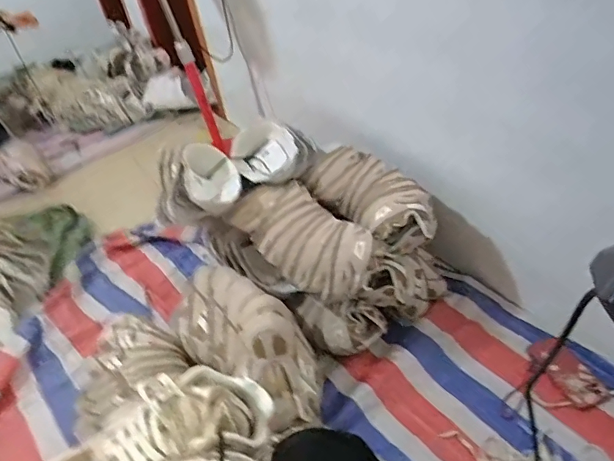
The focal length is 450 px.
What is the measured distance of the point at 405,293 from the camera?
3.112 ft

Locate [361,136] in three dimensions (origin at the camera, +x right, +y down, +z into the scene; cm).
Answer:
(13.8, -23.4, 112.5)

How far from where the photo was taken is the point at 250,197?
3.304 feet

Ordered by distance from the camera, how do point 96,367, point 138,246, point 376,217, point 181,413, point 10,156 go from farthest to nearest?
1. point 10,156
2. point 138,246
3. point 96,367
4. point 376,217
5. point 181,413

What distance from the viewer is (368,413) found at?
887 millimetres

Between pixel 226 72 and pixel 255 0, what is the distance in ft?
1.265

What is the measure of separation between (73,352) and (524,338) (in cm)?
104.8

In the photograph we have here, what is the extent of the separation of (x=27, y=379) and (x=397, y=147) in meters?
1.010

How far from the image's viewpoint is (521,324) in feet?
3.208

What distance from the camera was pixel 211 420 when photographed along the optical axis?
1.551 ft

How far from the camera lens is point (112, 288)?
4.260 ft

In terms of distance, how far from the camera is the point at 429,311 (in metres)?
1.034

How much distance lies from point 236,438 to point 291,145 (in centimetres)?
74.3

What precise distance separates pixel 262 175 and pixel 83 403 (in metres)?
0.600

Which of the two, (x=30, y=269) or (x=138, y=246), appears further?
(x=138, y=246)

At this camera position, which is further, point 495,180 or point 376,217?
point 376,217

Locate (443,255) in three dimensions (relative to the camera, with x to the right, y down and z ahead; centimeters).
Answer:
(35.3, 6.4, 115.5)

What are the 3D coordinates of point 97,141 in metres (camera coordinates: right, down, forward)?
(-0.973, -0.415, 2.186)

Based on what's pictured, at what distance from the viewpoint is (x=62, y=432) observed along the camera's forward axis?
98.7 cm

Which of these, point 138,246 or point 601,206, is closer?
point 601,206

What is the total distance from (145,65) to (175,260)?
1298 millimetres

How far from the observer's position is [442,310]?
3.405 feet

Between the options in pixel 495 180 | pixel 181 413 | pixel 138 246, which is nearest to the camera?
pixel 181 413
